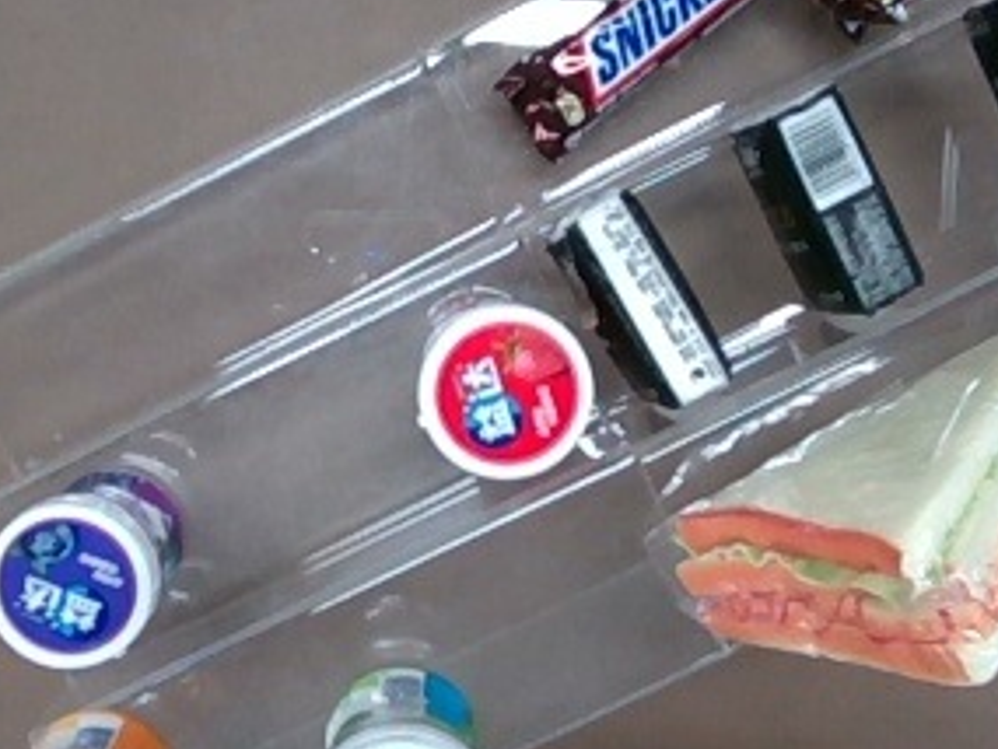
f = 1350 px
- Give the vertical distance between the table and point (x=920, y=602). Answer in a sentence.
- It's 9.7 inches up.
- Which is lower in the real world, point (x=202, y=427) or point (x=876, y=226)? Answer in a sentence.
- Point (x=202, y=427) is lower.
